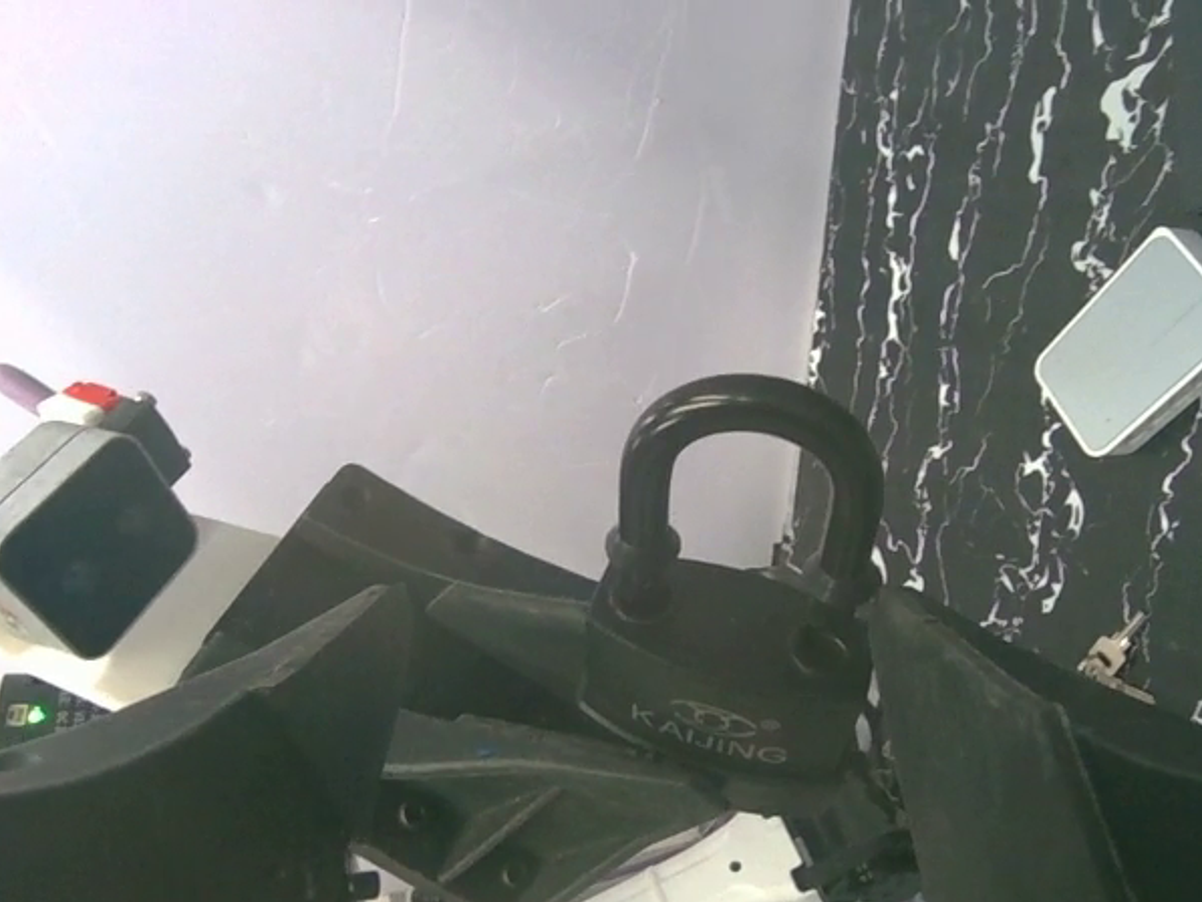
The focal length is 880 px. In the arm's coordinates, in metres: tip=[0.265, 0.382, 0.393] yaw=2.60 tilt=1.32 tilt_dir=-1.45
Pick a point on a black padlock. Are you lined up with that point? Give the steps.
Black padlock: pixel (723, 679)
Spot straight below the gripper: (663, 592)
Offset right in the image: about 0.003 m
Offset up in the image: about -0.016 m
Image right, in the arm's axes = (cos(yaw), sin(yaw)) = (cos(2.60), sin(2.60)) = (-0.857, 0.516)
Image up, in the arm's axes = (-sin(yaw), cos(yaw)) = (-0.516, -0.857)
Move = offset right * image right + offset up * image up = 0.003 * (-0.857, 0.516) + (-0.016) * (-0.516, -0.857) = (0.006, 0.015) m
Target = tip + move = (0.265, 0.382) + (0.006, 0.015) = (0.271, 0.397) m
Length of the move = sqrt(0.006^2 + 0.015^2) = 0.016 m
Lined up (within 0.02 m)? 0.016 < 0.02, so yes
